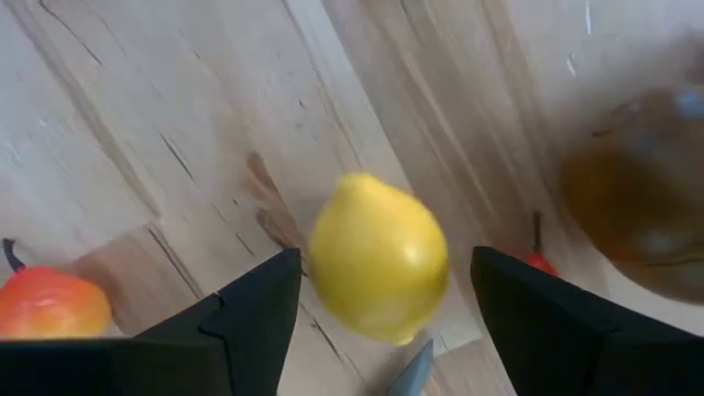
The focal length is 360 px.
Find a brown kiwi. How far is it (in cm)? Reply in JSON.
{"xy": [645, 188], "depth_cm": 9.4}
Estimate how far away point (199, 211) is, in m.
0.136
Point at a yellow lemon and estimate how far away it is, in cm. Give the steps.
Pixel: (378, 270)
Endpoints: (312, 228), (444, 294)
Span in the image = √((444 - 312)² + (294 - 228)²) = 148 px
Physical span ≈ 4.4 cm
Distance = focal length × physical span / span in the image = 360 × 4.4 / 148 = 10.7 cm
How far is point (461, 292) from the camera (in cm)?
14.2
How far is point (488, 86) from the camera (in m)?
0.124
